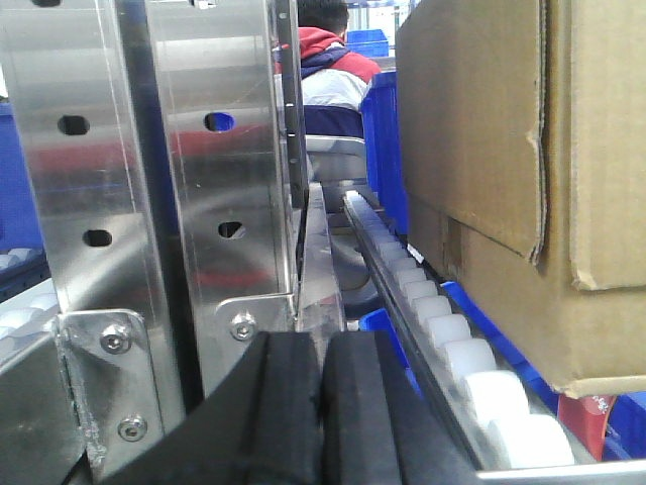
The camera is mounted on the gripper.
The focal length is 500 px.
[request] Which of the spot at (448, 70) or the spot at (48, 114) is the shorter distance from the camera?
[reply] spot at (48, 114)
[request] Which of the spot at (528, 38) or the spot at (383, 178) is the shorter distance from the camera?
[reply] spot at (528, 38)
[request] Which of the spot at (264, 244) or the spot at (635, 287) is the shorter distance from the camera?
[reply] spot at (635, 287)
